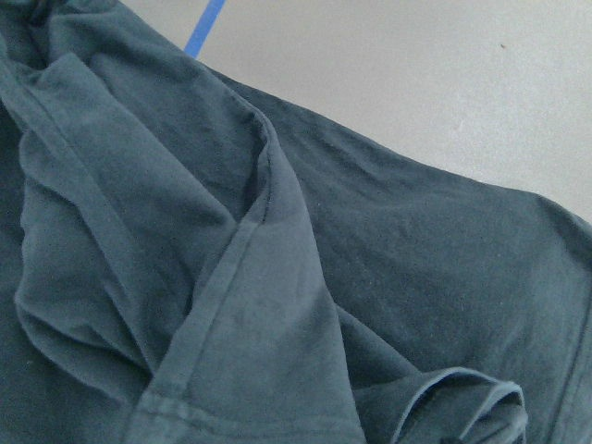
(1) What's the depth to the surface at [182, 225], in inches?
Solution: 8
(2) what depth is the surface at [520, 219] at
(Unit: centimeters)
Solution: 23
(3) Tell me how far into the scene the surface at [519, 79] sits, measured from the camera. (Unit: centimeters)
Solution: 27
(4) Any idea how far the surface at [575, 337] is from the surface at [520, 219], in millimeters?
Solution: 67
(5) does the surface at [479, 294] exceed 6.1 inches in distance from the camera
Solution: Yes.
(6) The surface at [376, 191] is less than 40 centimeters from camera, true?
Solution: Yes.
